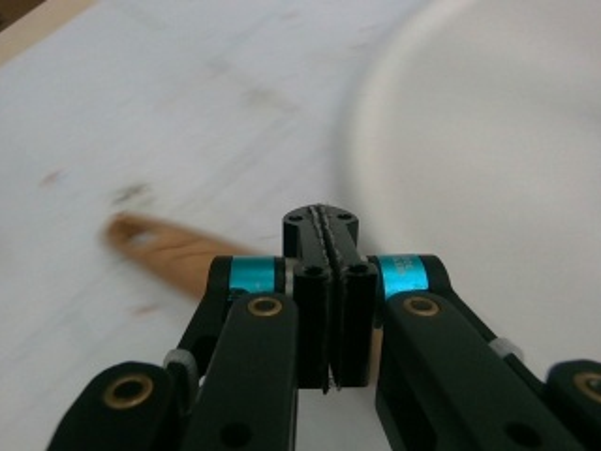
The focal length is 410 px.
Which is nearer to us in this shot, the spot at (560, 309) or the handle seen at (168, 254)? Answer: the spot at (560, 309)
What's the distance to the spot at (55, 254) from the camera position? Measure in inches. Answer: around 6.7 in
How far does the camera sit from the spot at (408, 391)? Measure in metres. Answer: around 0.066 m
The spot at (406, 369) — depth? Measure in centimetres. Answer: around 6.4 cm
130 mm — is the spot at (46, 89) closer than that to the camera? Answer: nope
